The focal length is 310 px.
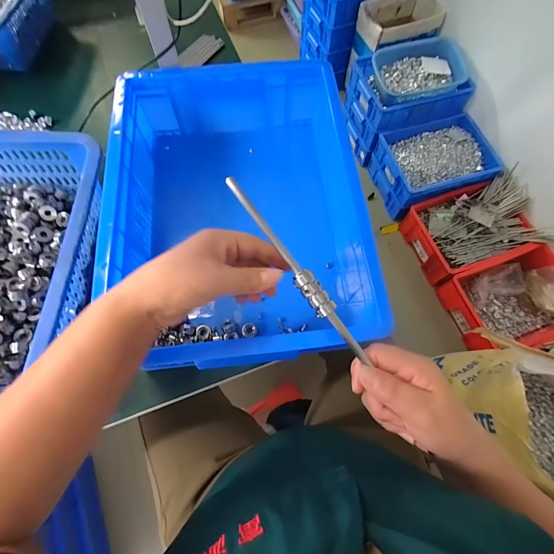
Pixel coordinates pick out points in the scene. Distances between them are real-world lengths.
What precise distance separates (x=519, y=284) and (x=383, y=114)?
2.863 ft

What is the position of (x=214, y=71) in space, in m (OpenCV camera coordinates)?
(-0.092, -0.300, 0.448)

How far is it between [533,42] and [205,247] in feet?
5.081

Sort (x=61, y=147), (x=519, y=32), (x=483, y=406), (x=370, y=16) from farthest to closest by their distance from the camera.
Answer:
(x=370, y=16)
(x=519, y=32)
(x=483, y=406)
(x=61, y=147)

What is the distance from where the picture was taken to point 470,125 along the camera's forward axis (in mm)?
1423

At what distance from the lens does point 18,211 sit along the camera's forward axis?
1.337 feet

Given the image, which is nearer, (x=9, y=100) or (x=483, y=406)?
(x=9, y=100)

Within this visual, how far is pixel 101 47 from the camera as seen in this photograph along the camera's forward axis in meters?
0.628

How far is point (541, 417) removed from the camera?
765 mm

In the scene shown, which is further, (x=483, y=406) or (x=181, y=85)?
(x=483, y=406)

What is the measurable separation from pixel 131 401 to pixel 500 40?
176.0cm

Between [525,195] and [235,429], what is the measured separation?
1506 mm

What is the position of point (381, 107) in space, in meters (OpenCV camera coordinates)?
(0.423, -0.689, 1.245)

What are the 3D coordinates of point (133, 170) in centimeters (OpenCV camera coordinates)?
(-19.4, -14.4, 41.2)

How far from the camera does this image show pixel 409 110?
1.277 m

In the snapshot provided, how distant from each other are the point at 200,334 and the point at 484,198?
141.8 cm

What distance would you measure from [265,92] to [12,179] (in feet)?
1.262

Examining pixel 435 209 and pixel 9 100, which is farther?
pixel 435 209

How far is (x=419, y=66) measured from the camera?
1312mm

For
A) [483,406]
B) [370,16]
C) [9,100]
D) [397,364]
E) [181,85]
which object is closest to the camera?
[397,364]

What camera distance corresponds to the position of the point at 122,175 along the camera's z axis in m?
0.382

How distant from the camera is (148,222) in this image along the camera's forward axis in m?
0.451

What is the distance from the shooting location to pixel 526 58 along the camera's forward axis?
1.143 metres
